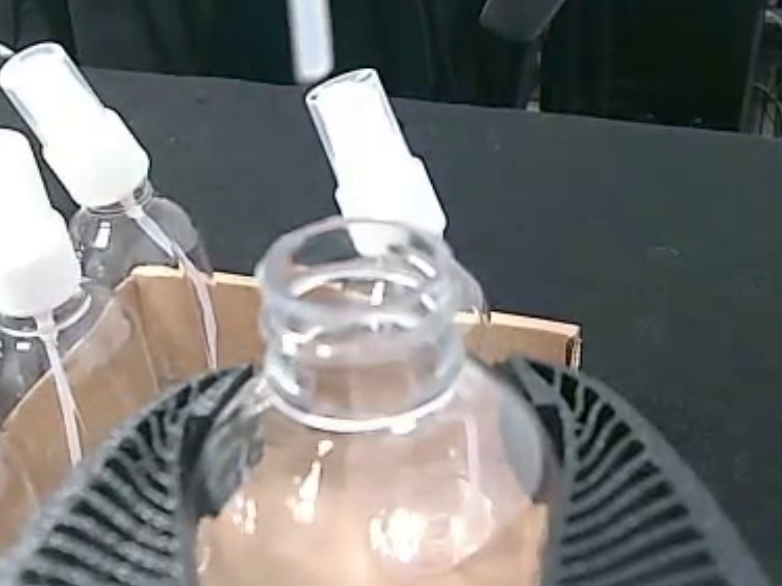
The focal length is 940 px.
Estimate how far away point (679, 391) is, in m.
0.308
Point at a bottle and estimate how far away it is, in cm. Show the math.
Location: (375, 478)
Edges: (196, 467), (556, 467)
Apparent span = 556 - 196 = 360 px
Physical span ~ 3.9 cm
Distance from the camera = focal length * physical span / apparent span = 940 * 3.9 / 360 = 10.2 cm
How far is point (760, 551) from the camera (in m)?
0.263
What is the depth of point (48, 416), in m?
0.239
